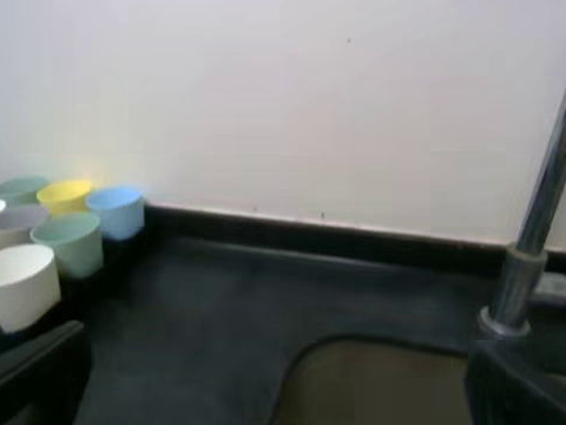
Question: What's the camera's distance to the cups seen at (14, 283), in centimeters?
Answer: Maybe 36.4 centimeters.

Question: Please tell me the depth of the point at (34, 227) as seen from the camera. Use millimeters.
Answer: That's 457 millimeters.

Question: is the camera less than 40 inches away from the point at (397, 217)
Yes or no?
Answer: Yes.

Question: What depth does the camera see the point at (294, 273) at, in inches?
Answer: Its depth is about 19.9 inches.

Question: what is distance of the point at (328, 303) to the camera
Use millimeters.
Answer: 452 millimeters, roughly.

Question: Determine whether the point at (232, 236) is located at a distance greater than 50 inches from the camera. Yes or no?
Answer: No.

